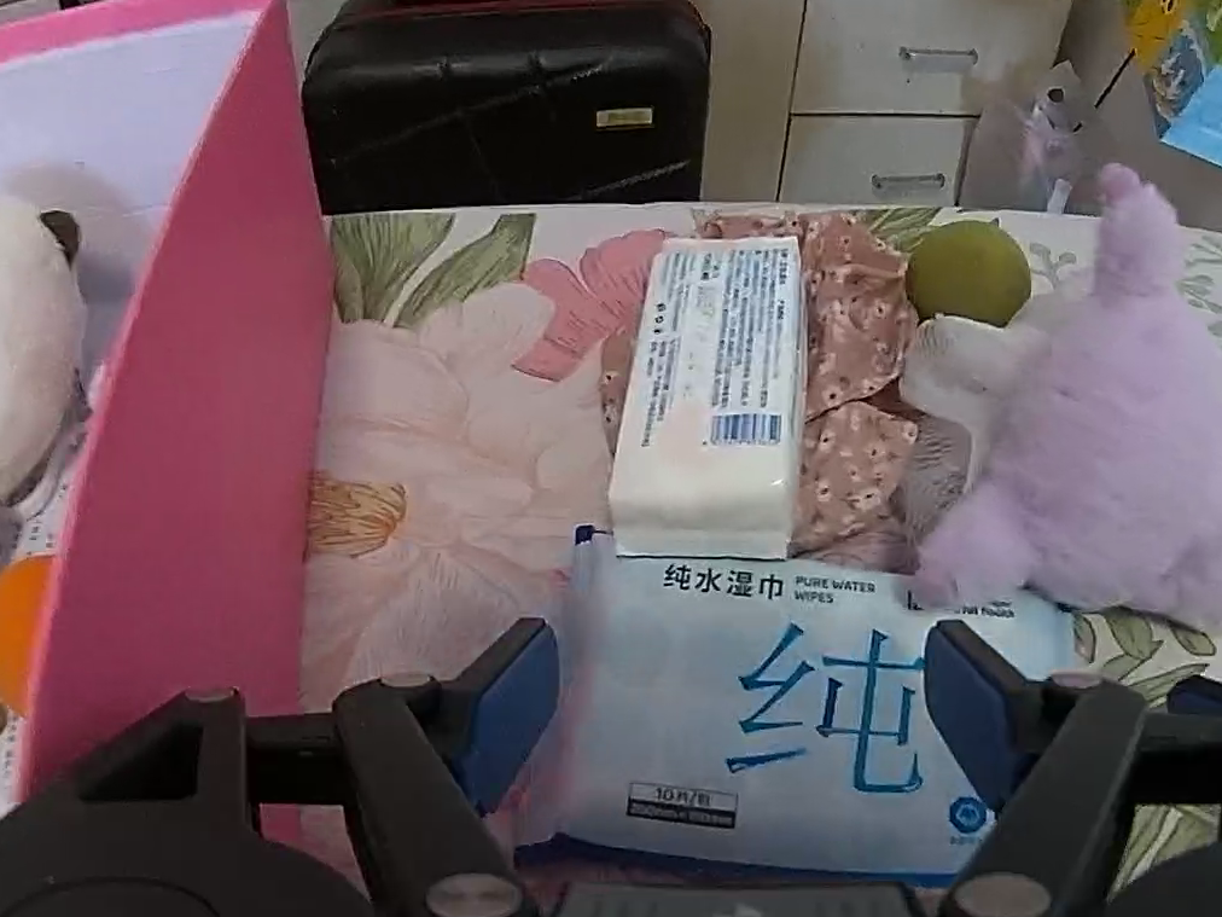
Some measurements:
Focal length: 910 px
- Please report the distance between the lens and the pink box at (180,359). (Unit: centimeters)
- ~13.3 cm
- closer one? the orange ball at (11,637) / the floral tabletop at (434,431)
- the orange ball
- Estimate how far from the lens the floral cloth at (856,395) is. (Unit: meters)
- ~0.234 m
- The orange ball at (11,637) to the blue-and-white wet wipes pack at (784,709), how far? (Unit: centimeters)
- ~17.4 cm
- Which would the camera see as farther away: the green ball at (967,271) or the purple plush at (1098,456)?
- the green ball
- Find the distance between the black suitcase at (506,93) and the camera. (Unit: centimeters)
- ~68.4 cm
